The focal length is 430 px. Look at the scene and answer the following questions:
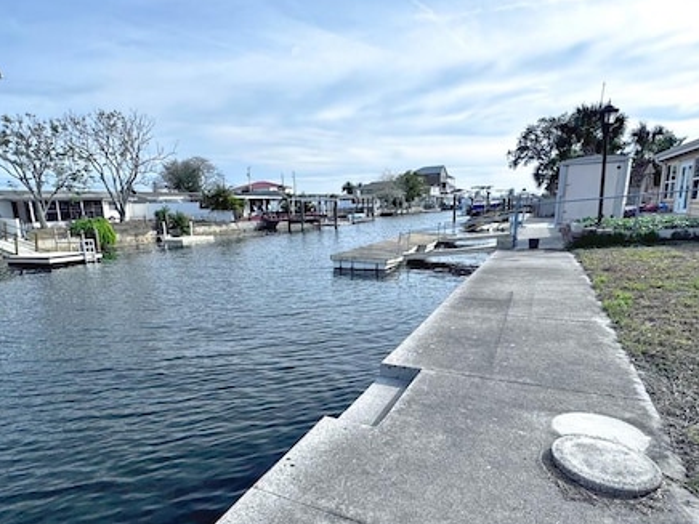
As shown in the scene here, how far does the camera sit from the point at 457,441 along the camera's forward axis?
304 cm

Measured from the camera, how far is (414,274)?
16.5 meters

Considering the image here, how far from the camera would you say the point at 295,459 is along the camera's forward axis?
284 cm

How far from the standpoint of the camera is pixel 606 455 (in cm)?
277

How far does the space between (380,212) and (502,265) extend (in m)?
68.5

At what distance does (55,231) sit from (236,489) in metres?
29.8

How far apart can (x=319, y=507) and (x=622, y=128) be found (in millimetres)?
47602

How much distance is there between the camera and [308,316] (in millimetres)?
10337

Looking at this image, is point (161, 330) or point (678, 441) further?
point (161, 330)

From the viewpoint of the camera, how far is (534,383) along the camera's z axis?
13.2ft

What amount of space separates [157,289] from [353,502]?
14128 millimetres

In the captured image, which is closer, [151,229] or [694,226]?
[694,226]

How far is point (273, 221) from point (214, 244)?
14.7m

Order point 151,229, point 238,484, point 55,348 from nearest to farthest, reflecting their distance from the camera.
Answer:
point 238,484 < point 55,348 < point 151,229

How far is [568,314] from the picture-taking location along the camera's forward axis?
646 centimetres

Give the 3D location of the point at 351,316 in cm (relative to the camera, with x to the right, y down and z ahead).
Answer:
(1, 135, 1026)

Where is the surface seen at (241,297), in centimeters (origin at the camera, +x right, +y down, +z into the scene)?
(-337, 114, 1298)

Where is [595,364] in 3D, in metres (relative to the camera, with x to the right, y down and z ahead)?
(2.45, 1.06, 4.47)

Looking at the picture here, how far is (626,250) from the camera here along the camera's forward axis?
1260 centimetres

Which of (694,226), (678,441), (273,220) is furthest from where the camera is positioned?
(273,220)

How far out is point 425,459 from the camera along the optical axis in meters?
2.82

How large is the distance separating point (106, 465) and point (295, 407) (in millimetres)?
2272

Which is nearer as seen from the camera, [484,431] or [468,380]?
[484,431]
